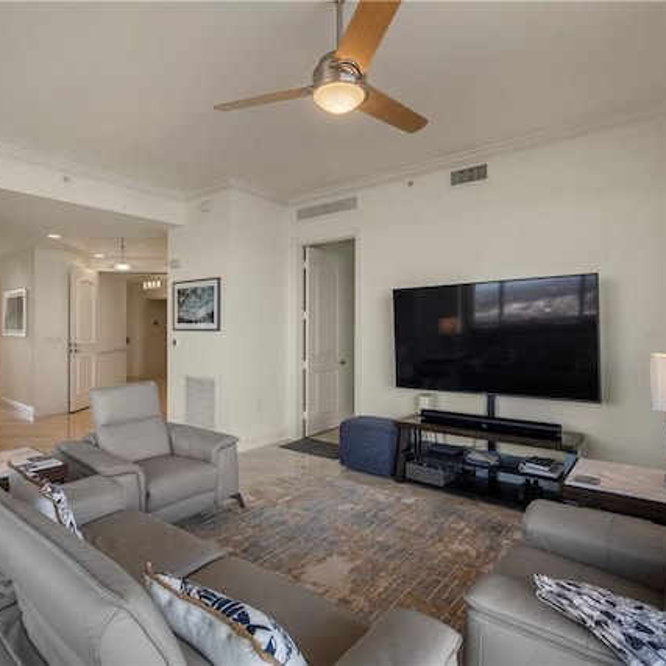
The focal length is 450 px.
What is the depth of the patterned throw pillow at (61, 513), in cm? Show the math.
Edges: (51, 483), (80, 537)
Actual size: about 22.4 cm
Size in pixels = sqrt((80 - 51)^2 + (537 - 483)^2) = 61 px
Distance from the camera = focal length * actual size / size in pixels = 450 * 22.4 / 61 = 165.2 cm
